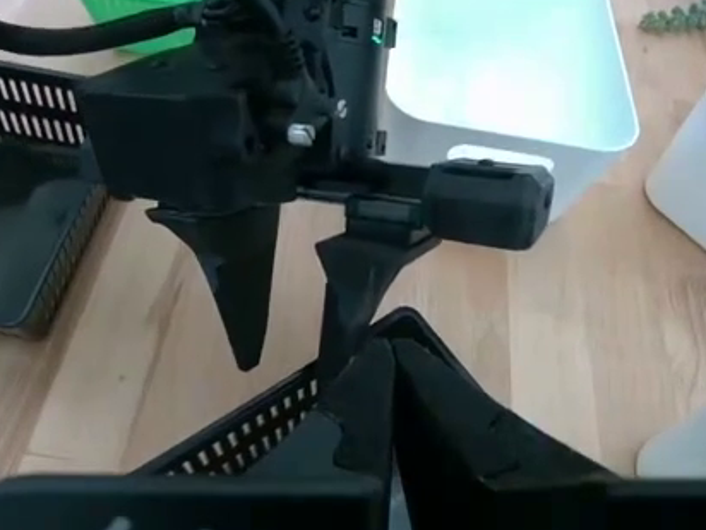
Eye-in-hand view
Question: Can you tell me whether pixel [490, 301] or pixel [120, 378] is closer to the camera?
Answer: pixel [120, 378]

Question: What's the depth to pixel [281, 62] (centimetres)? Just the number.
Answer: 14.7

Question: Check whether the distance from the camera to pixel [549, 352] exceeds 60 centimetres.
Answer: No.

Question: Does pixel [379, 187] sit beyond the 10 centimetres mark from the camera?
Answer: Yes.

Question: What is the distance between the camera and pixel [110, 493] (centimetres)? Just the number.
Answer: 3.4

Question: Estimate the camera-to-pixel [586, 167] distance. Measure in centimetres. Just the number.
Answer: 29.4

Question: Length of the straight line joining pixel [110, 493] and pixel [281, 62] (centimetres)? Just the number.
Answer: 13.2

